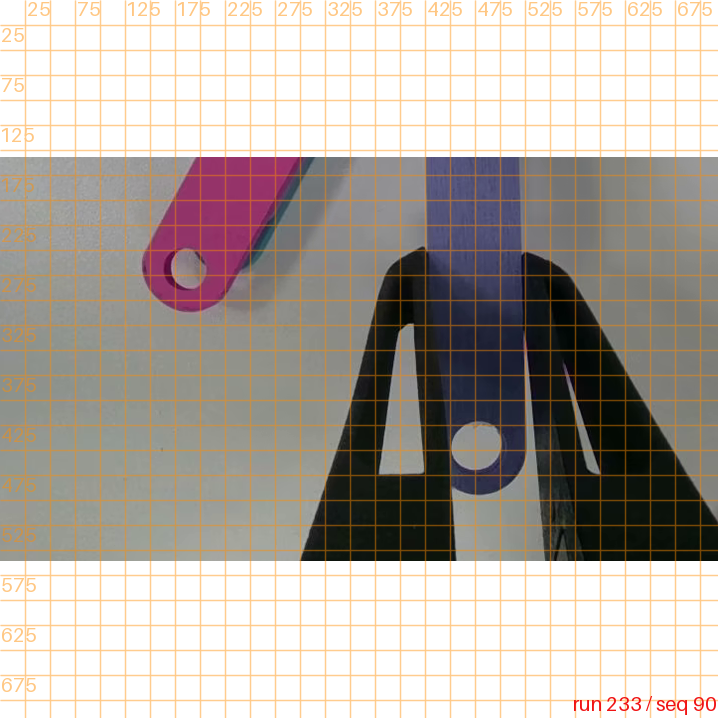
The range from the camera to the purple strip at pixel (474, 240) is 5 inches.
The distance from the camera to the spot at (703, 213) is 6 inches.
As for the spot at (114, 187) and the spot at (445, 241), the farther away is the spot at (114, 187).
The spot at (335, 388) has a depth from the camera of 6 inches.
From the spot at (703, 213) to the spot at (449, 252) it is 3 inches.
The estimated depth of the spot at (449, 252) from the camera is 5 inches.
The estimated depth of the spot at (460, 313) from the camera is 5 inches.
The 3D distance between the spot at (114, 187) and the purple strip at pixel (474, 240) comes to 4 inches.
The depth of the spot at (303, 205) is 6 inches.
